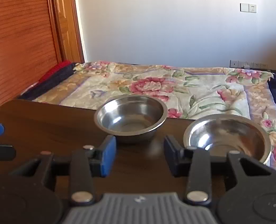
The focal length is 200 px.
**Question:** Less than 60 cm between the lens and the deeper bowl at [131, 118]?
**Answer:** yes

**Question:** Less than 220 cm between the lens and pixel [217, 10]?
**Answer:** yes

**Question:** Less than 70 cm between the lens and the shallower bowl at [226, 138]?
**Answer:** yes

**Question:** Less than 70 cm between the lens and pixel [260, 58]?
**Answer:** no

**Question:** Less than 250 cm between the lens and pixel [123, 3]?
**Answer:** yes

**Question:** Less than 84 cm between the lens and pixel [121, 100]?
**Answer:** yes

